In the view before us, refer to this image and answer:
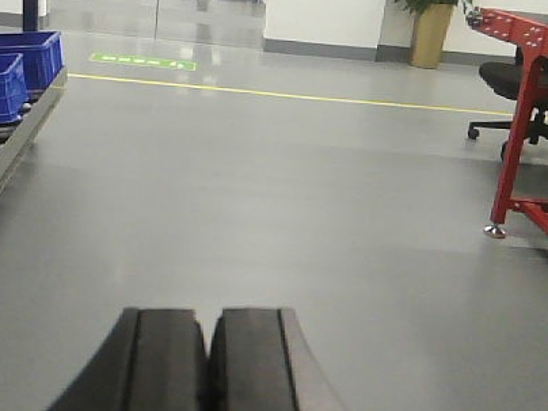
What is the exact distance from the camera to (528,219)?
2834mm

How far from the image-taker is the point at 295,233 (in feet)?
7.846

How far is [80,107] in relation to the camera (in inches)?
137.00

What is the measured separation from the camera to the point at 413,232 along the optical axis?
100.70 inches

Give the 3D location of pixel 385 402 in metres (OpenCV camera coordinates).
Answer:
(0.255, 0.455, 1.635)

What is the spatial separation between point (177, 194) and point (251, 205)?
29.2cm

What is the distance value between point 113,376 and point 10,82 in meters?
2.142

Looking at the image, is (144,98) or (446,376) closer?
(446,376)

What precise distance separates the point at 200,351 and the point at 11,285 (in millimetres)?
1876

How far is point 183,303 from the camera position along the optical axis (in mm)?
1847

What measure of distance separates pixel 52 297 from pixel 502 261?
1.526 m

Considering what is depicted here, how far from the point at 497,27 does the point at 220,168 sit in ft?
4.091

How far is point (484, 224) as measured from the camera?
107.32 inches

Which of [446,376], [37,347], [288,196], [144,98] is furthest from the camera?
[144,98]

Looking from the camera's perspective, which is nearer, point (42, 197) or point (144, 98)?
point (42, 197)

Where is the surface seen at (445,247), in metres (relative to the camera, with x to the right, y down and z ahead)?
(0.600, 0.145, 2.470)

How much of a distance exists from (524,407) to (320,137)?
201.2 cm

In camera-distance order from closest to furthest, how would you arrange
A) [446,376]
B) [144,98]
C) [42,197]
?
1. [446,376]
2. [42,197]
3. [144,98]

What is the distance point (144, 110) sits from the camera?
11.713 feet

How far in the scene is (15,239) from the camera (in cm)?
206.8

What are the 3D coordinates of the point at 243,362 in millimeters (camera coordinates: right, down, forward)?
(-5, 23, 102)

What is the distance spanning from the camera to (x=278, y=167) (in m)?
3.002

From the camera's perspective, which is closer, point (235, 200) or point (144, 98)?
point (235, 200)
